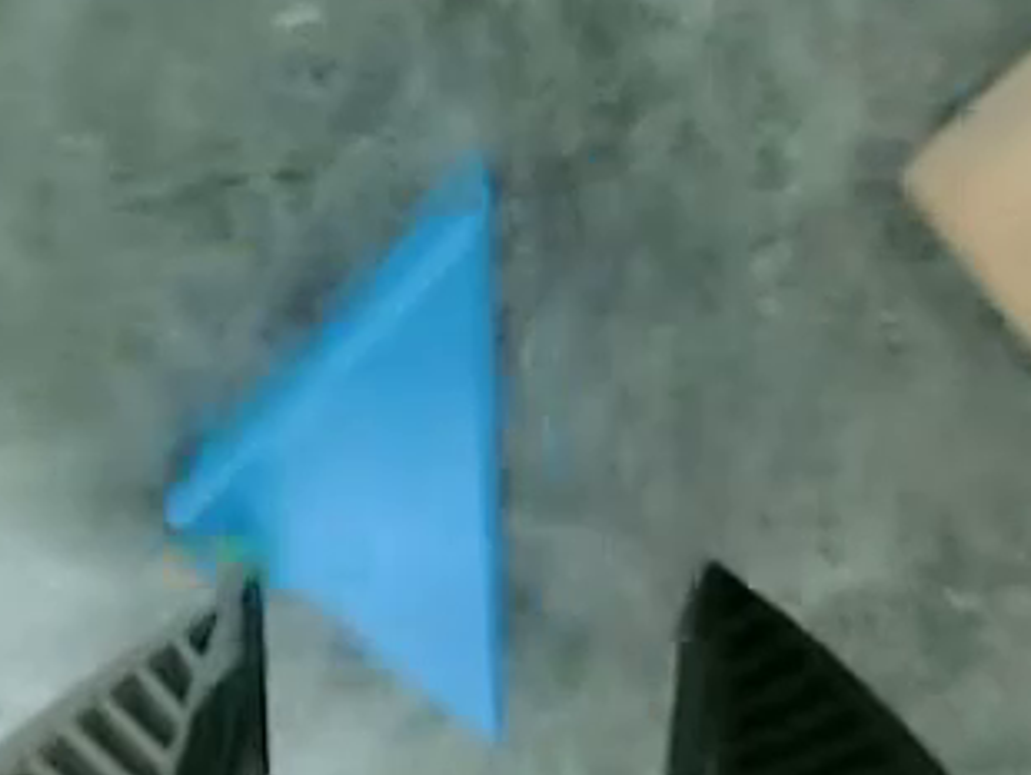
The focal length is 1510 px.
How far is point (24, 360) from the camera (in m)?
0.109
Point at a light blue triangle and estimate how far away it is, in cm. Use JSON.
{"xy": [360, 447], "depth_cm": 11.2}
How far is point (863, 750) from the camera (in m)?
0.102
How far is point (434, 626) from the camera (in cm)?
12.2
